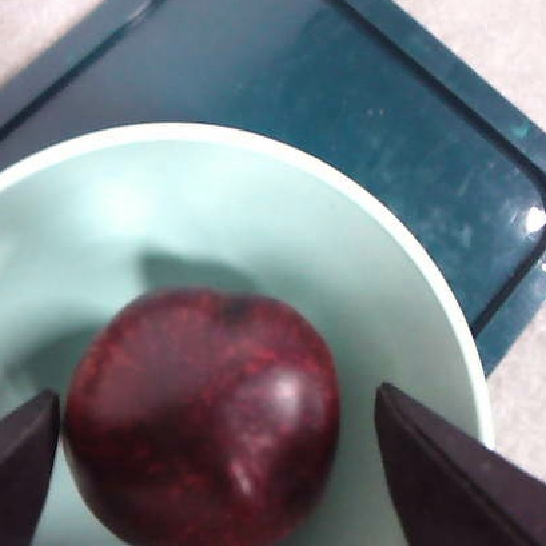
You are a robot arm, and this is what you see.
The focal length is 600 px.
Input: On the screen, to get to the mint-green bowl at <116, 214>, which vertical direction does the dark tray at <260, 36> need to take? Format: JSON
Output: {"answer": "down"}
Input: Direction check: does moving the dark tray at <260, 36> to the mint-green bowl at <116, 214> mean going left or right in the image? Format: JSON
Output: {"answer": "left"}
